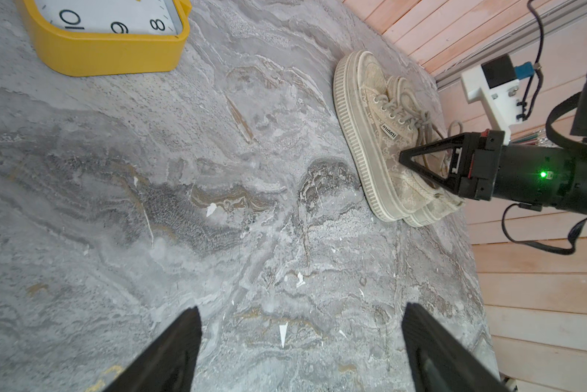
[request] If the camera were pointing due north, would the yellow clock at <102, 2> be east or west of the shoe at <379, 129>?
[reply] west
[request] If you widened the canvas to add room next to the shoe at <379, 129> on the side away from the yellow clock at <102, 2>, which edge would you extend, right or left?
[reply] right
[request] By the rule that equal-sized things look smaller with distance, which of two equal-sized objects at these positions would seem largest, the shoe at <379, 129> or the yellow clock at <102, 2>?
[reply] the yellow clock
